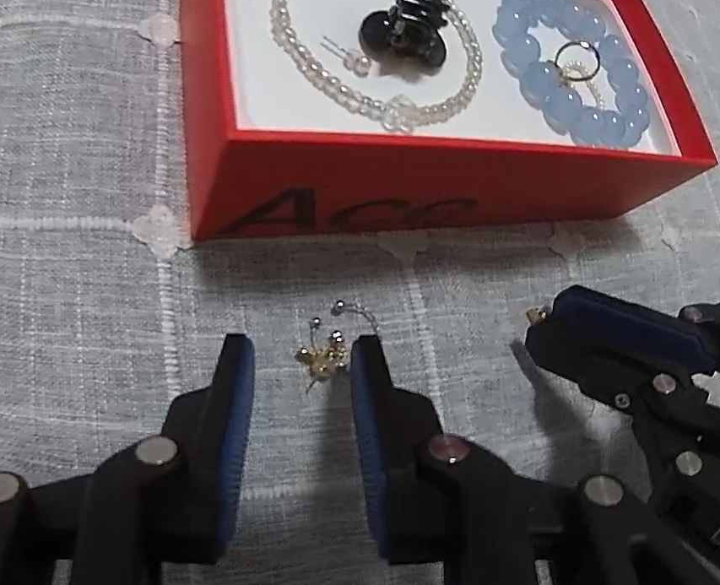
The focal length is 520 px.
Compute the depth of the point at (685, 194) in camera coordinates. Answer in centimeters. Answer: 23.7
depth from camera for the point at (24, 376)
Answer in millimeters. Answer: 106
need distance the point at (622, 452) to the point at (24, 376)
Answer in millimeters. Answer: 197
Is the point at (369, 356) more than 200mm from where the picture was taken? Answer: No
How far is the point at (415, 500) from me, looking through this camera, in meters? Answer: 0.075
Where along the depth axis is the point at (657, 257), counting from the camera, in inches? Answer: 8.3
